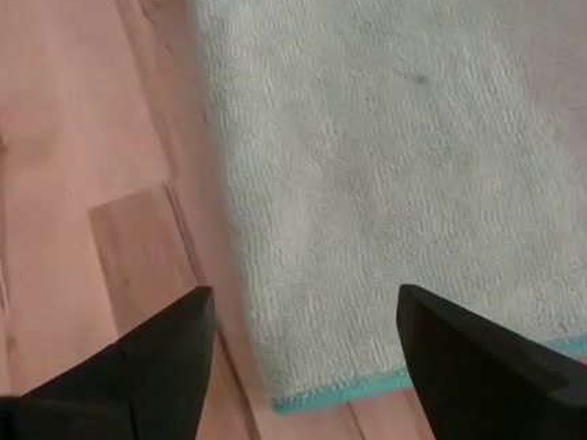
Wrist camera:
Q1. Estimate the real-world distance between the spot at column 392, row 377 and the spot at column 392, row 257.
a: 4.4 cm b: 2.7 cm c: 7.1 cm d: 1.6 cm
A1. a

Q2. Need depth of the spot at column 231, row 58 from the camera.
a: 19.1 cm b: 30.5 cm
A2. a

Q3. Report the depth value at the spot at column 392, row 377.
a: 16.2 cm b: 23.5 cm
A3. a

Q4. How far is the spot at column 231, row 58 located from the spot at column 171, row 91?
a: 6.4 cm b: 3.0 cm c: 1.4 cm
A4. b

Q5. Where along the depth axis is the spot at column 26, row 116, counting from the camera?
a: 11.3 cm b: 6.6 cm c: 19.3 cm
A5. c

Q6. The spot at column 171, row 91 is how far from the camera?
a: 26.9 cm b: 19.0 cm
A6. b

